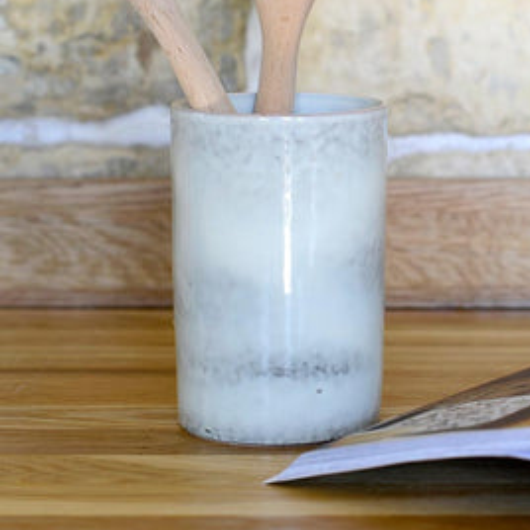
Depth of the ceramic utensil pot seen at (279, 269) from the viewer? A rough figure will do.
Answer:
I'd say 843 millimetres.
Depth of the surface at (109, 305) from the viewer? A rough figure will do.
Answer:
I'd say 1125 millimetres.
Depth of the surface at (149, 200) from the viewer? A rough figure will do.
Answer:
I'd say 1119 millimetres.
